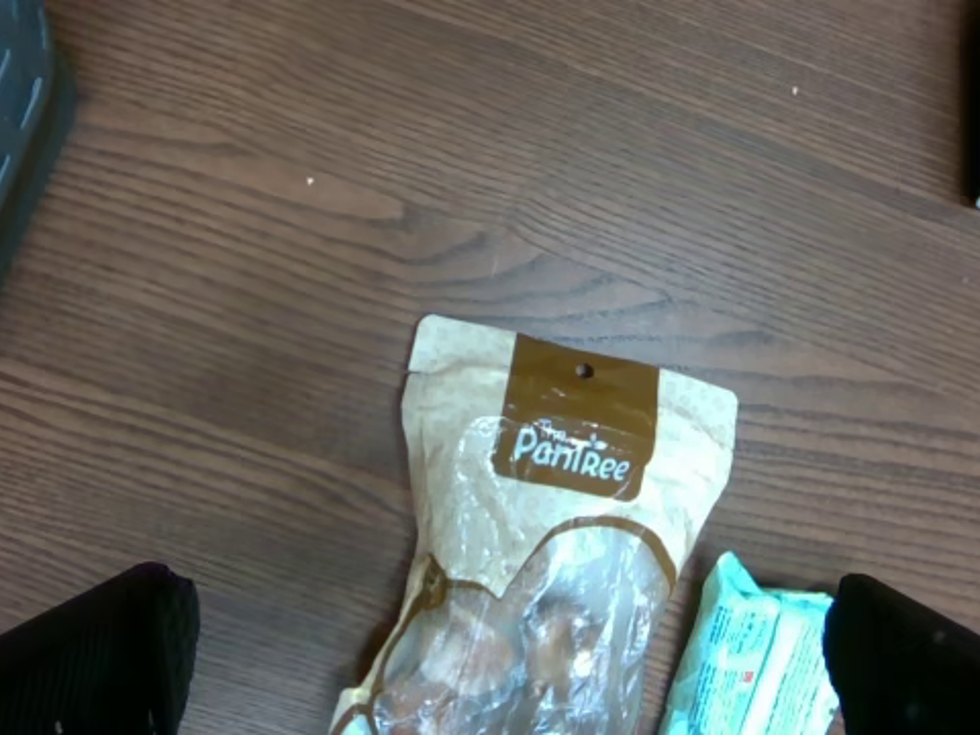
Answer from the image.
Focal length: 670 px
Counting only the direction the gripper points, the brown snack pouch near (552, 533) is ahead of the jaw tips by 15.2 centimeters.
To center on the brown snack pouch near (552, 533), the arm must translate right.
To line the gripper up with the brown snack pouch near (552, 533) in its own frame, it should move 2.1 centimeters right and 11.5 centimeters down.
